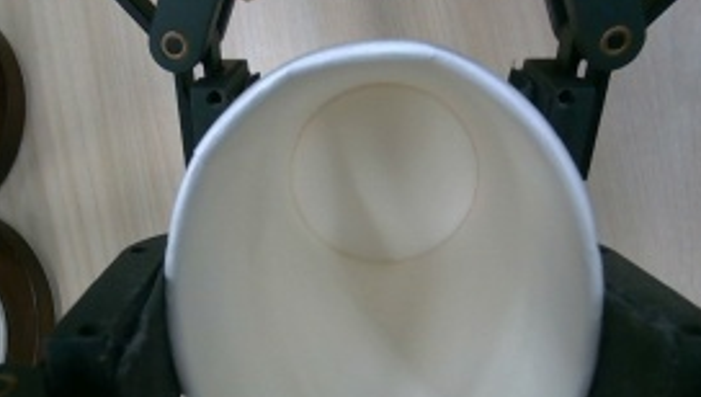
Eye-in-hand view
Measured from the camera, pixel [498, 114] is 7.6 centimeters away.
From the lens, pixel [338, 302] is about 11.3 centimeters away.
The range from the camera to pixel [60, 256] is 24.1 centimeters.
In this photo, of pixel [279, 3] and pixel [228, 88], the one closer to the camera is pixel [228, 88].
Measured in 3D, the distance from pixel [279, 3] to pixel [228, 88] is 15.4 centimeters.
